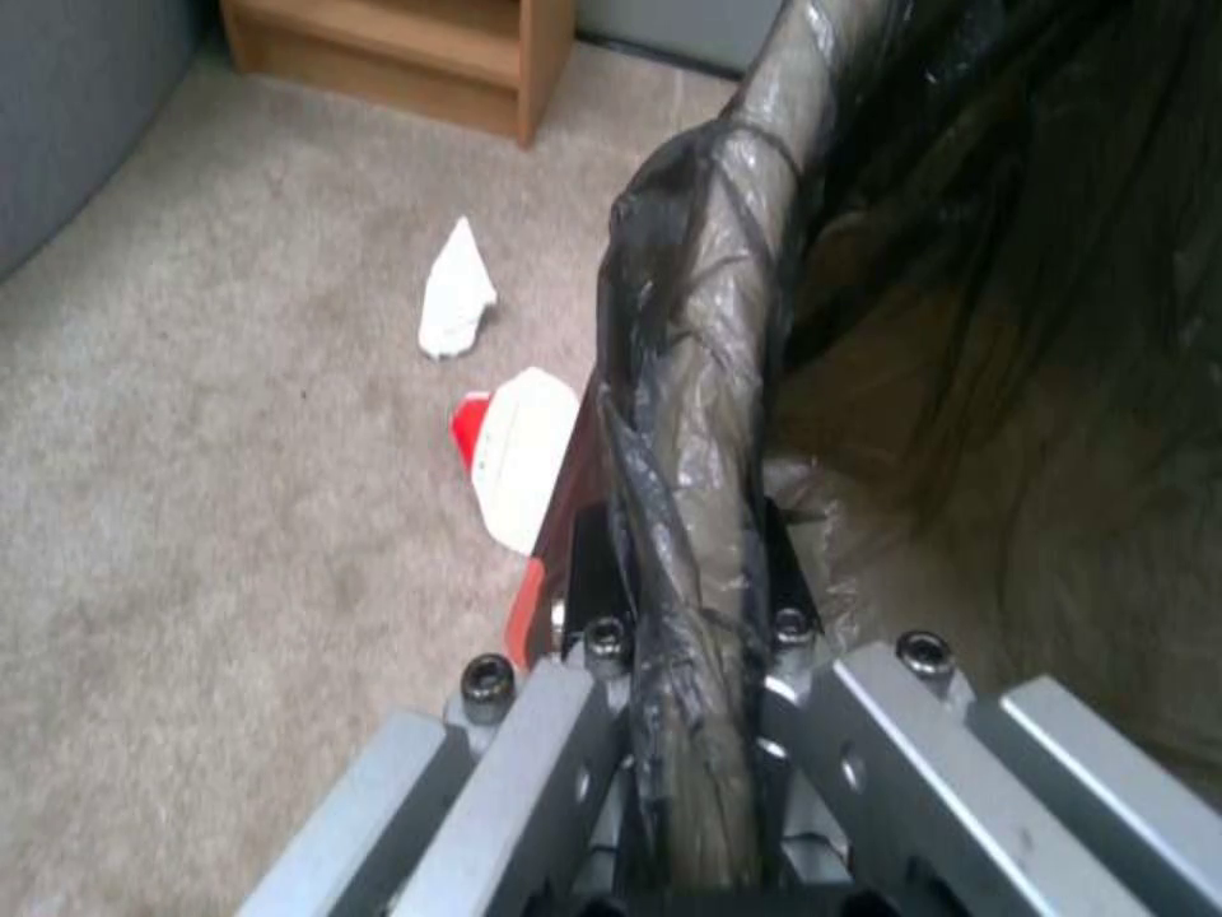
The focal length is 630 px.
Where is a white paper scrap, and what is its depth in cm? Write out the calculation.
Pixel: (457, 292)
Edge pixels: (428, 276), (487, 309)
Span in pixels = √((487 - 428)² + (309 - 276)²) = 68 px
Actual span ≈ 6.5 cm
Distance = focal length · actual span / span in pixels = 630 · 6.5 / 68 = 60.2 cm
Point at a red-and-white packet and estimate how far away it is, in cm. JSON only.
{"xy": [516, 447], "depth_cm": 49.6}
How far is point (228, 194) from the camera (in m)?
0.685
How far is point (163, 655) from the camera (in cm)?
41.0
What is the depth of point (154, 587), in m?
0.432
